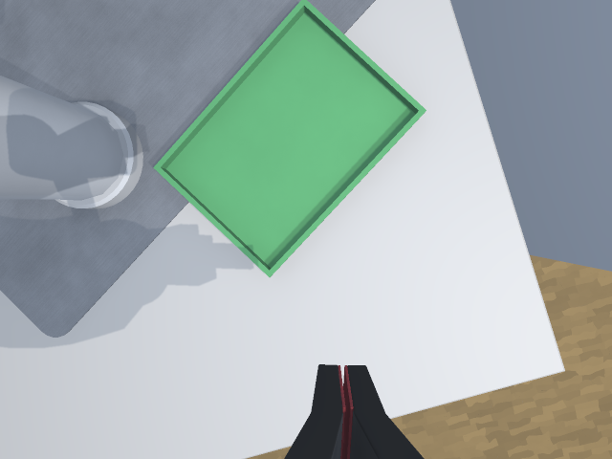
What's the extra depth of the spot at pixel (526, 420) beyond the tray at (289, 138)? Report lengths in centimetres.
69.6 centimeters.
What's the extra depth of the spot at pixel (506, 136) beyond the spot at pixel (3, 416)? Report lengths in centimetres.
36.0 centimeters.
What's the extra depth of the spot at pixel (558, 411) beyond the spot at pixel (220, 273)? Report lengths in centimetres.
67.6 centimeters.
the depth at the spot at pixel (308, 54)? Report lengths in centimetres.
32.8 centimeters.
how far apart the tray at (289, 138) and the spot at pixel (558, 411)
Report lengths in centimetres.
111.4 centimeters.
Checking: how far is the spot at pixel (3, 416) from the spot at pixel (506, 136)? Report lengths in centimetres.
82.4 centimeters.
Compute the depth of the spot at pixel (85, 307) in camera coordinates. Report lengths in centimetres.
35.2 centimeters.
